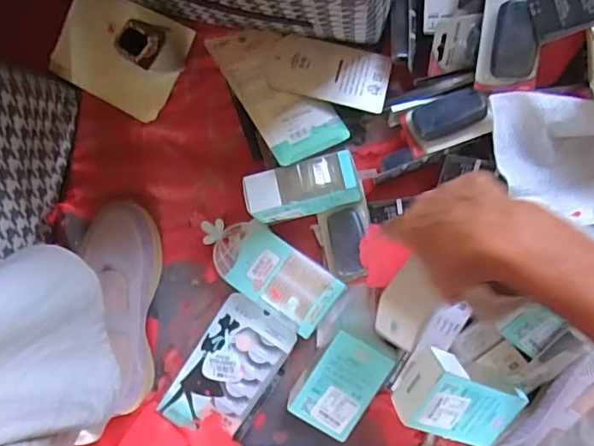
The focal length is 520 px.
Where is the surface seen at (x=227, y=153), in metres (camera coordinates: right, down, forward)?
(-0.077, -0.076, 0.572)

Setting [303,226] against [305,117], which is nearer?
[305,117]

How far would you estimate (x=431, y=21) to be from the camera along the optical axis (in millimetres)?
492

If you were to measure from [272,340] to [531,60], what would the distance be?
38.0 cm

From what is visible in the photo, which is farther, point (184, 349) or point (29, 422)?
point (184, 349)

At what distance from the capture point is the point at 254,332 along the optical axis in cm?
58.1

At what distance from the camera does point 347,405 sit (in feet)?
1.78

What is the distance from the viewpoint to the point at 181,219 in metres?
0.59

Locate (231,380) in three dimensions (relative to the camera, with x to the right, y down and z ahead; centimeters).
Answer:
(-7.4, 17.8, 58.8)

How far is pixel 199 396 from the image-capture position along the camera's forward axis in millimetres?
595

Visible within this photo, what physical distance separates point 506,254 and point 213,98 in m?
0.39

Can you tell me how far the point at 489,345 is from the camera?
527 millimetres

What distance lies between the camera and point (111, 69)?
574 millimetres

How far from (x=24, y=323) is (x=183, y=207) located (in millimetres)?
235

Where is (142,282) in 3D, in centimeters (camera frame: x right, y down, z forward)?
(-16.9, 6.5, 56.7)

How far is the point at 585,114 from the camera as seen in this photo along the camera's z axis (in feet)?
1.46

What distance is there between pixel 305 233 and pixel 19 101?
12.29 inches

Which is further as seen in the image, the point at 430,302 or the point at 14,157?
the point at 14,157

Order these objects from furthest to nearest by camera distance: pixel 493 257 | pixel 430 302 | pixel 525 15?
1. pixel 525 15
2. pixel 430 302
3. pixel 493 257

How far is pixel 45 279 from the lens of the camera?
1.327 feet

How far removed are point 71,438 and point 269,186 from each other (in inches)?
10.85

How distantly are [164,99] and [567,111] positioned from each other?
40.4 centimetres

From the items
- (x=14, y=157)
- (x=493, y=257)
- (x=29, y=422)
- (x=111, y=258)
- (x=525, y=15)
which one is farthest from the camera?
(x=111, y=258)
